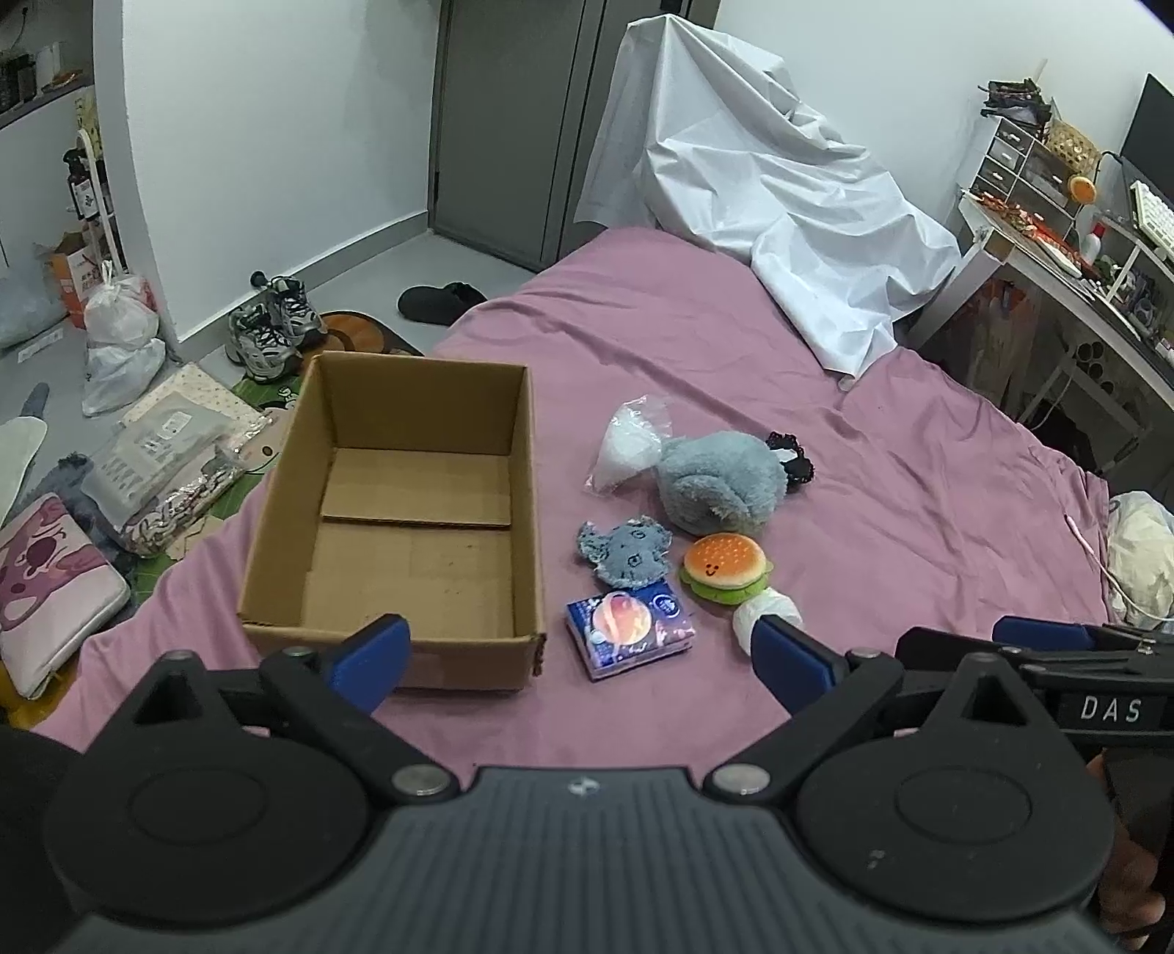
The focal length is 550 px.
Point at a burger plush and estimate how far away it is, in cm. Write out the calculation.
Pixel: (726, 567)
Edges: (684, 556), (768, 578)
Size in pixels = √((768 - 684)² + (578 - 556)²) = 87 px
True size ≈ 6.0 cm
Depth = focal length × true size / size in pixels = 550 × 6.0 / 87 = 37.9 cm
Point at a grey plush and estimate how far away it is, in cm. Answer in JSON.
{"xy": [722, 481], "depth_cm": 35.7}
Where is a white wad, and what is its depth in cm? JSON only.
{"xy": [773, 601], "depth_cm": 33.7}
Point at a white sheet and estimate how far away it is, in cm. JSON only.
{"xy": [770, 191], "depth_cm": 76.4}
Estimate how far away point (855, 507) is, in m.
0.435
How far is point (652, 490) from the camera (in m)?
0.429
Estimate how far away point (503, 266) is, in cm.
149.0
